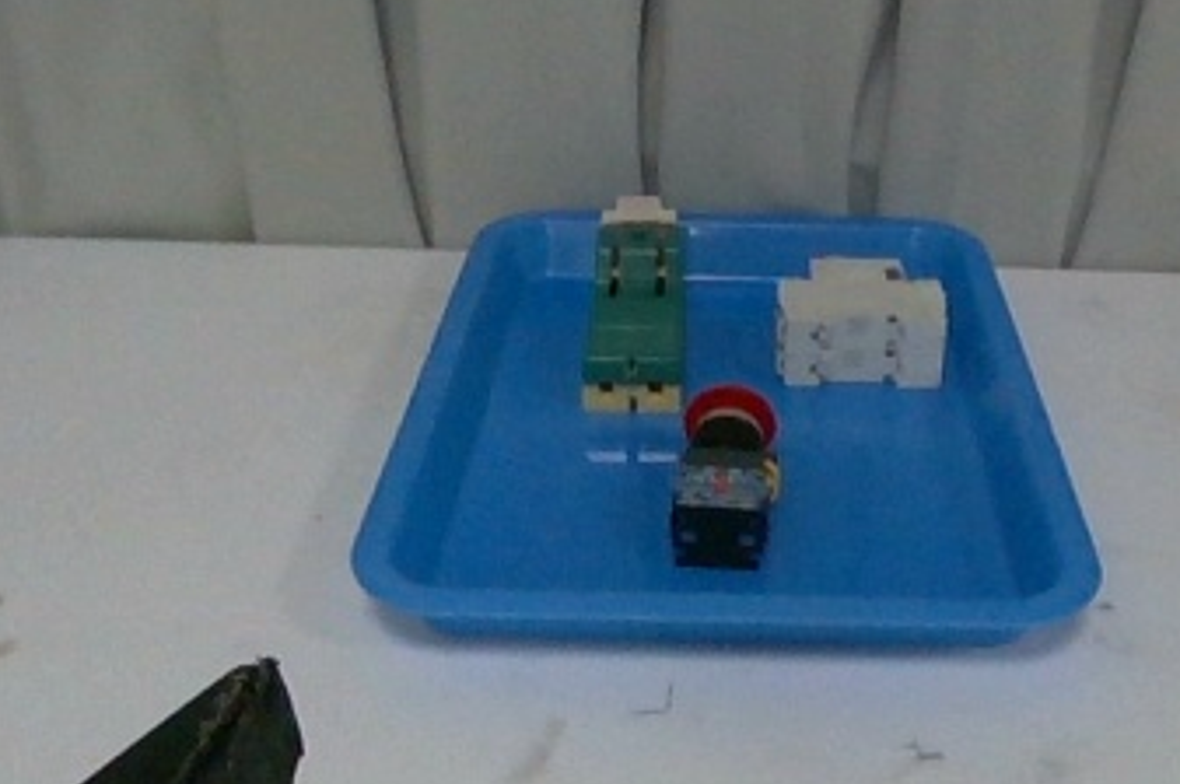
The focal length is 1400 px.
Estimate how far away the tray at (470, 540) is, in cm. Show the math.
Physical size ≈ 25.9 cm
Edges: (403, 422), (1054, 437)
Size in pixels = √((1054 - 403)² + (437 - 422)²) = 651 px
Distance = focal length × physical size / size in pixels = 1400 × 25.9 / 651 = 55.7 cm
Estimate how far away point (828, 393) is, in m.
0.637
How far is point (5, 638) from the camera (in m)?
0.490
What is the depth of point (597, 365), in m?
0.607
